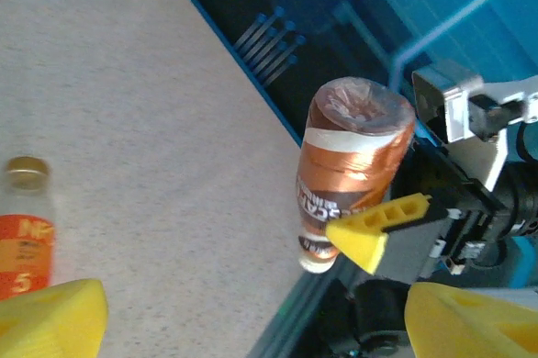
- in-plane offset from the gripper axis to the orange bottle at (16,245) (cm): left 19.4 / down 11.3
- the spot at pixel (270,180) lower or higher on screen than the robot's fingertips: higher
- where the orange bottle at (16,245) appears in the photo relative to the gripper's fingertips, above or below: above
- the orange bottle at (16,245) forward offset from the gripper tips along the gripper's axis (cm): 15.7
